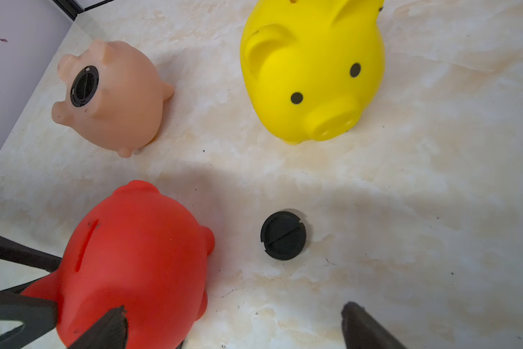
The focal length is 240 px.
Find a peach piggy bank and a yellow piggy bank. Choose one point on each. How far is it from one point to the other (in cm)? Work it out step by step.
Peach piggy bank: pixel (111, 107), depth ≈ 24.2 cm
Yellow piggy bank: pixel (312, 58), depth ≈ 14.8 cm
Offset across the image ≈ 17.1 cm
Depth offset = 24.2 - 14.8 = 9.4 cm
Straight-line distance = √(offset across the image² + depth offset²) = √(17.1² + 9.4²) = 19.5 cm
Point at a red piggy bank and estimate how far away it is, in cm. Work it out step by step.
Pixel: (140, 246)
Edge pixels: (72, 233), (190, 329)
Apparent size = √((190 - 72)² + (329 - 233)²) = 152 px
Physical size ≈ 10.1 cm
Depth = focal length × physical size / apparent size = 240 × 10.1 / 152 = 15.9 cm
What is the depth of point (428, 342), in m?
0.15
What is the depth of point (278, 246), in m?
0.20
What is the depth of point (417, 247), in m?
0.17
